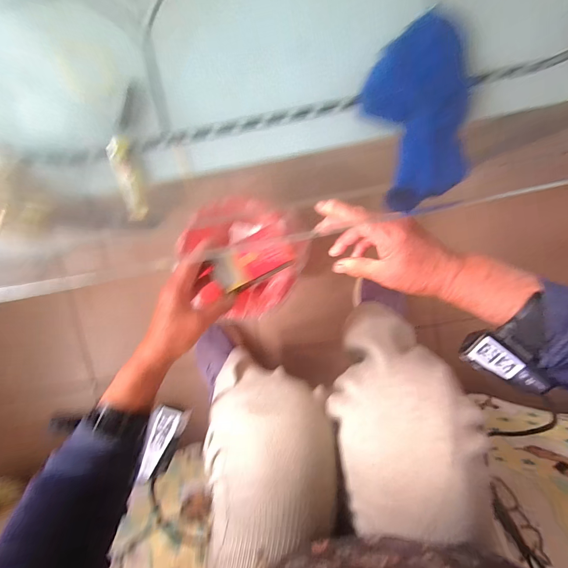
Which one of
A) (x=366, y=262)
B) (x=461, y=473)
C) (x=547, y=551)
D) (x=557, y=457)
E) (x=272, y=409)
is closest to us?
(x=461, y=473)

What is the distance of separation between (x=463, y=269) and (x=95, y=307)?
2.379ft

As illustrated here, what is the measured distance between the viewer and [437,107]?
0.975ft

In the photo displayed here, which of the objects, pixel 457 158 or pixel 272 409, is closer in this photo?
pixel 272 409

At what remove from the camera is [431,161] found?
1.046ft

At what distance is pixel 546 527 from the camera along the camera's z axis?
37.7 cm

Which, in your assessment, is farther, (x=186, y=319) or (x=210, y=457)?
(x=186, y=319)

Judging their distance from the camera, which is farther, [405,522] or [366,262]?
[366,262]

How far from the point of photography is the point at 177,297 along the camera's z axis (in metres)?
0.325

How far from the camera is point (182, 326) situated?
0.325 meters

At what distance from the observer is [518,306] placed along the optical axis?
0.851 feet

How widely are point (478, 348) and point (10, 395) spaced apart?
1.301 m

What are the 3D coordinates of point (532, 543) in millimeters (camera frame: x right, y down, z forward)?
(318, 332, 373)

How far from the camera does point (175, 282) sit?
332mm

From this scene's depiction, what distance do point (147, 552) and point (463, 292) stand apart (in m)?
0.529

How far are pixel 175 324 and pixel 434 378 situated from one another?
0.853ft

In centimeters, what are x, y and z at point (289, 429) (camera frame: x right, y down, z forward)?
(0.5, 12.2, 24.5)

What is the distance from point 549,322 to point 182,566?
1.722 feet

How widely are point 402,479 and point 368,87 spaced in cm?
35.6

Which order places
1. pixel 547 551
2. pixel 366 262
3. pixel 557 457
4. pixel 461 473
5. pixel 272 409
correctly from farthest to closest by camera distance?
pixel 557 457 > pixel 547 551 > pixel 366 262 > pixel 272 409 > pixel 461 473

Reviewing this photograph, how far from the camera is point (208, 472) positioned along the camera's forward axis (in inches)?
10.66

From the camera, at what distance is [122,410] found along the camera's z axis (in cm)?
29.3

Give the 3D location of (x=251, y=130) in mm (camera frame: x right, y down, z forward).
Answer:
(-37, -174, 330)
